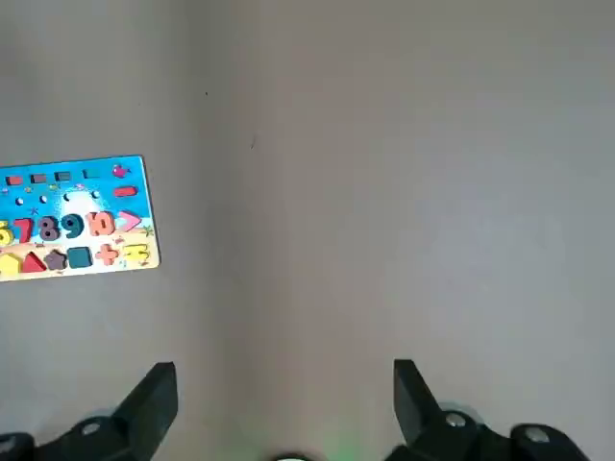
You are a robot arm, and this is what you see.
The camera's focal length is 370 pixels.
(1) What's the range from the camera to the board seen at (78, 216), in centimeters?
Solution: 58.5
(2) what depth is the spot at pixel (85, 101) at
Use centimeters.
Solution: 55.6
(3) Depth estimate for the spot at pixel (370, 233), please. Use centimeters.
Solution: 59.0
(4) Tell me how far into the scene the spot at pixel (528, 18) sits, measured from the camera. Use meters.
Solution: 0.525
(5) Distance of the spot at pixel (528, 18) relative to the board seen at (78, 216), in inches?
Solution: 28.9
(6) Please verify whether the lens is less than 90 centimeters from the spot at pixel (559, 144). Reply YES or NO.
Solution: YES.
